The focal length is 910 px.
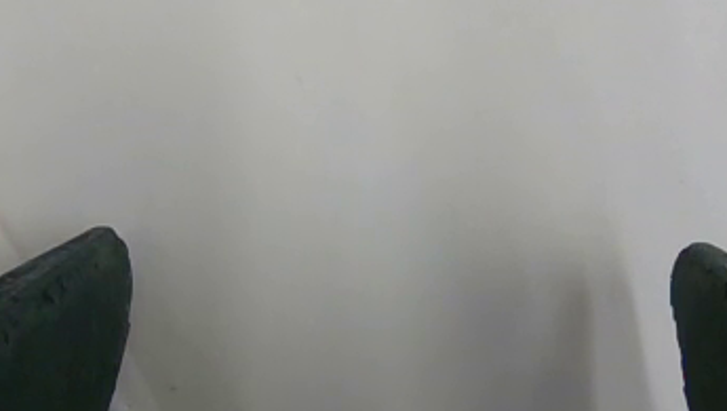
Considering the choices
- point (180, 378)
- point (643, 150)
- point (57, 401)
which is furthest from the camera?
point (643, 150)

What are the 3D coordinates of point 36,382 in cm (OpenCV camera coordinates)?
(-4.0, 2.2, 11.6)

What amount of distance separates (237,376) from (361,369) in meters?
0.020

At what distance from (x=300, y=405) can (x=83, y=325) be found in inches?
1.53

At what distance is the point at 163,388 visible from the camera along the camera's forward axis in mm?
149

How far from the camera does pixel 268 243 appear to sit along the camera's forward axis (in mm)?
160

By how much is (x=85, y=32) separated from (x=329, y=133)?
0.159 ft

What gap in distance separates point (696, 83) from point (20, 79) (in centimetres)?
13.0

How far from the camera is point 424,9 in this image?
18.0 centimetres

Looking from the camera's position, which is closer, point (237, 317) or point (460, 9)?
point (237, 317)

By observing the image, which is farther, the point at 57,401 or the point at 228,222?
the point at 228,222

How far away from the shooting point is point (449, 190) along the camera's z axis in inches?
6.60

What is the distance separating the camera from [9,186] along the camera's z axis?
0.156 meters

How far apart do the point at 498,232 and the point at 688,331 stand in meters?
0.040

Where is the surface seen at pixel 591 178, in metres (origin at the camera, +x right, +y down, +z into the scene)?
(0.044, -0.005, 0.172)

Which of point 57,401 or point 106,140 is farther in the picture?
point 106,140

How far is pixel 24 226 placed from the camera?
154 mm

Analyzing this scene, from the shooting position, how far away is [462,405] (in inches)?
6.11

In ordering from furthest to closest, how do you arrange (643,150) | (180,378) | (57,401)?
(643,150)
(180,378)
(57,401)

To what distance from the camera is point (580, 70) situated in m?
0.180

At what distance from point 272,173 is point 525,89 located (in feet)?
0.172

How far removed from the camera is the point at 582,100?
0.178 m

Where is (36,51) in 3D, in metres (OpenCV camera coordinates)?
(-0.059, -0.028, 0.165)
